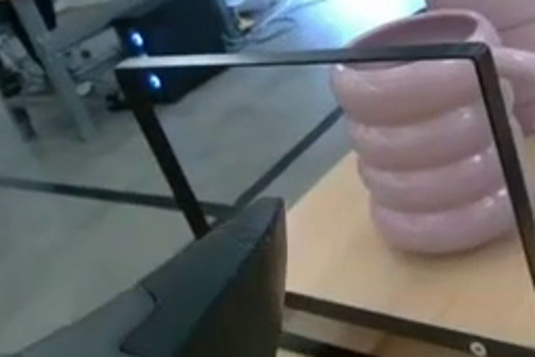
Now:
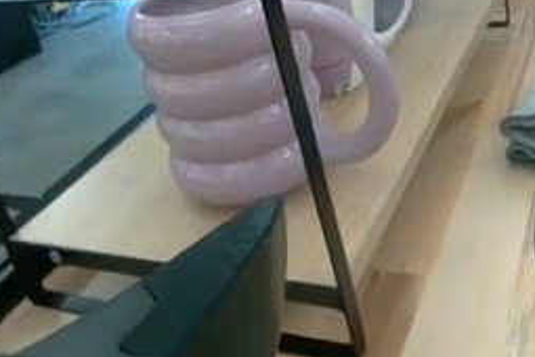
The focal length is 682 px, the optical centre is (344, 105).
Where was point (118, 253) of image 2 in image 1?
[318, 295]
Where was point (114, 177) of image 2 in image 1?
[315, 216]
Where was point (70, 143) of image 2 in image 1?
[258, 154]
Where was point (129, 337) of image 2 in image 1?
on the gripper
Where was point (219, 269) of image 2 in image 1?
on the gripper
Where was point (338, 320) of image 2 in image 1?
out of view
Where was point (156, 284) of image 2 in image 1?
on the gripper
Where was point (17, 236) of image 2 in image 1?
hidden
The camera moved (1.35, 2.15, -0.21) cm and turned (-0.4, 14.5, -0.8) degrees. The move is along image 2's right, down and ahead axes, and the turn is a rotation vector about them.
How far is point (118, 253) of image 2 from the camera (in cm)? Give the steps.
Same point in image 1: (318, 295)
Lens distortion: small
With the camera's turn undone = (318, 295) rotated by (0.4, -14.5, 0.8) degrees = (137, 296)
Shift in y = 296 − 253 = 43 px
Pixels from centre = 296 − 105 = 191 px
Depth = (focal length × move down − pixels from centre × move ahead) / shift = (682 × 2.15 − 191 × (-0.21)) / 43 = (1466.3 − (-40.11)) / 43 = 1506.41 / 43 = 35.0 cm
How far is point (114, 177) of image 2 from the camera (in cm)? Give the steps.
Same point in image 1: (315, 216)
Lens distortion: small
With the camera's turn undone = (315, 216) rotated by (0.4, -14.5, 0.8) degrees = (135, 214)
Shift in y = 214 − 177 = 37 px
Pixels from centre = 214 − 105 = 109 px
Depth = (focal length × move down − pixels from centre × move ahead) / shift = (682 × 2.15 − 109 × (-0.21)) / 37 = (1466.3 − (-22.89)) / 37 = 1489.19 / 37 = 40.2 cm
